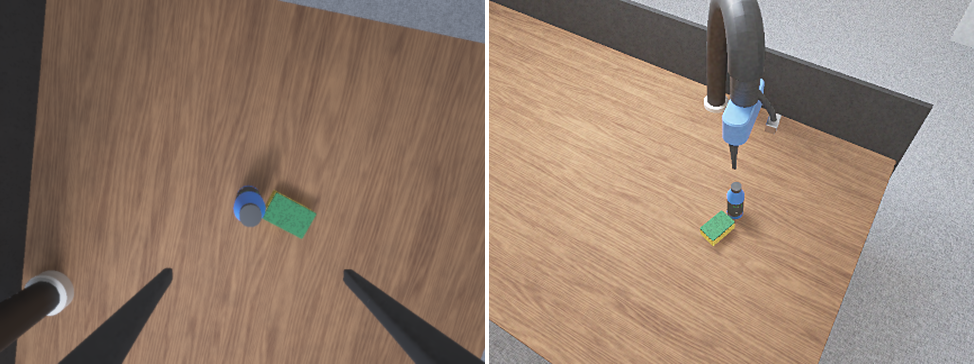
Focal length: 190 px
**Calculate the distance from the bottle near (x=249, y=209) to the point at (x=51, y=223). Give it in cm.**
43.5 cm

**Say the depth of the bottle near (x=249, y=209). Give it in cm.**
24.6 cm

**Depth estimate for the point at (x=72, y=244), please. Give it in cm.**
39.6 cm

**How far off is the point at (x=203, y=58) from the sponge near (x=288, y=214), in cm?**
33.4 cm

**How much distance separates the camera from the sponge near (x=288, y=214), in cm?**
34.9 cm

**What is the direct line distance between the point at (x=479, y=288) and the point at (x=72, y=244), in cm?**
86.3 cm

